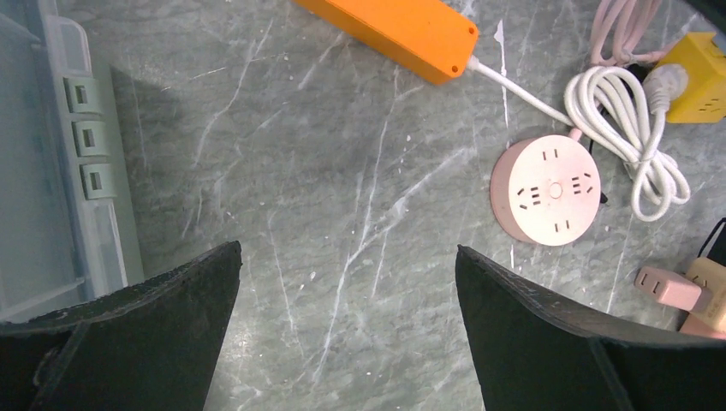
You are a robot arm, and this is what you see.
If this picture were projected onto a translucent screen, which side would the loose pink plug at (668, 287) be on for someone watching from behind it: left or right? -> left
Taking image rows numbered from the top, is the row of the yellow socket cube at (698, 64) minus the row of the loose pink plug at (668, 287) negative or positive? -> negative
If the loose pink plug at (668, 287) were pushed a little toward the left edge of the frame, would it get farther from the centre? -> no
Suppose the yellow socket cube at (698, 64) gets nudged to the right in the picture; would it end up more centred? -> no
